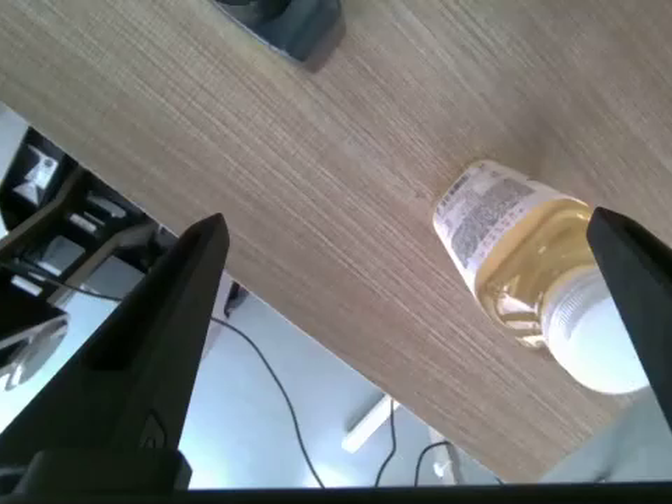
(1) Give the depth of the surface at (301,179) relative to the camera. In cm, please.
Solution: 30.3 cm
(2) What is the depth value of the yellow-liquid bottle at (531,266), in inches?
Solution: 6.6 in
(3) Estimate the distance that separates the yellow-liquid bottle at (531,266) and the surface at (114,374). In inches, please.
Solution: 5.6 in
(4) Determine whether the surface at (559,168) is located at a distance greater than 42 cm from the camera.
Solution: no
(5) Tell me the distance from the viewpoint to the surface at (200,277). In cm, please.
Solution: 10.7 cm
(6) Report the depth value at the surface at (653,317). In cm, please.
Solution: 9.2 cm
